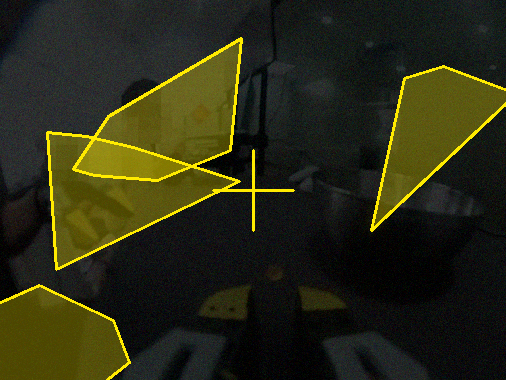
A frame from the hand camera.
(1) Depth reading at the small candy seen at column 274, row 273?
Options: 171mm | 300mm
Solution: 171mm
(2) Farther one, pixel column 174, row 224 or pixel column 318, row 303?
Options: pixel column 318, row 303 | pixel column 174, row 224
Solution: pixel column 174, row 224
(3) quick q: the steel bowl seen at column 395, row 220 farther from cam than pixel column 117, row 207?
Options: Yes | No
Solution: No
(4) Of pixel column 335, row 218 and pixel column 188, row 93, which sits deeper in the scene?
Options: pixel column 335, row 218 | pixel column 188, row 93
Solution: pixel column 188, row 93
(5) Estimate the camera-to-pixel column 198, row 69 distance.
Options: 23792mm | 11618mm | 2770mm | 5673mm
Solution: 2770mm
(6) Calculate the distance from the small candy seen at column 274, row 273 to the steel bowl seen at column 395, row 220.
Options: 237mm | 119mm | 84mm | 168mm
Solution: 119mm
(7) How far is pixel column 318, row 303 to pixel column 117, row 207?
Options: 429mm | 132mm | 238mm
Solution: 238mm
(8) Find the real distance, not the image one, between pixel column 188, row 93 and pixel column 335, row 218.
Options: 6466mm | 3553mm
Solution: 3553mm
